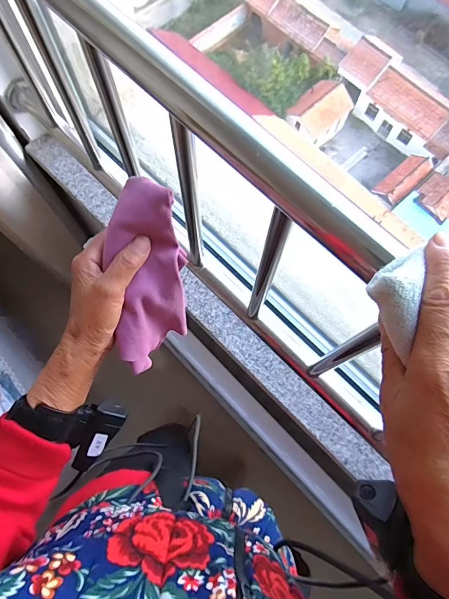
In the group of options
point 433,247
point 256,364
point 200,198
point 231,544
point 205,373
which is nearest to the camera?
point 433,247

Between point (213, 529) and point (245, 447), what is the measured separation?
109.0 cm

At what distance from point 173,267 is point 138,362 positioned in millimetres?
103

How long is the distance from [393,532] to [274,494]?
107.4 cm

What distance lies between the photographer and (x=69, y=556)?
0.23m

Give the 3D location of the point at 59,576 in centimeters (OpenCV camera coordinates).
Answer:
(-9.2, 15.5, 21.6)

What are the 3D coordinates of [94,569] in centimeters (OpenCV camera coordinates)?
(-7.7, 16.1, 23.0)

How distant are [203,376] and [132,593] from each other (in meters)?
0.96

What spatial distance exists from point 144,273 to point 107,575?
230 millimetres

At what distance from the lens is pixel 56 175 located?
843 mm

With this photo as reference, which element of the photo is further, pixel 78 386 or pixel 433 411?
pixel 78 386

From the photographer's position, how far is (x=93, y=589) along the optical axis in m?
0.21

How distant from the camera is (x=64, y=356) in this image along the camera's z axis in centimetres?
35.1

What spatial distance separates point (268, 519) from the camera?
447mm

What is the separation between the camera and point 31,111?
773 mm

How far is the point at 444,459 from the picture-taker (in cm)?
21.5

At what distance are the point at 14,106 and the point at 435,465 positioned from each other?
90.0 cm

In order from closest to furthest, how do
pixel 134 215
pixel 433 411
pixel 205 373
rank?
pixel 433 411
pixel 134 215
pixel 205 373

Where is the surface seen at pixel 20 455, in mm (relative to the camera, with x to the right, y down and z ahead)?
(-182, 139, 345)

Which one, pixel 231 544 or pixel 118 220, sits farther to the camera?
pixel 118 220

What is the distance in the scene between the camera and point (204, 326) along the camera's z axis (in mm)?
751

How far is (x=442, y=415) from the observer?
0.706ft
